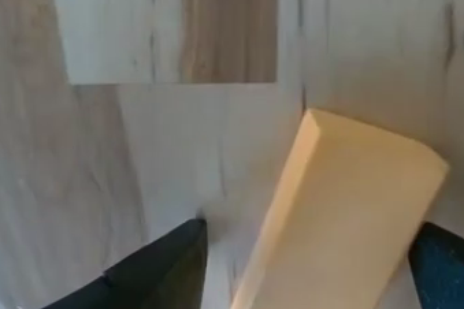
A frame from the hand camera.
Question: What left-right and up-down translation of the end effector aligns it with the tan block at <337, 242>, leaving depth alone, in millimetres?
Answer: 3 to the right and 6 up

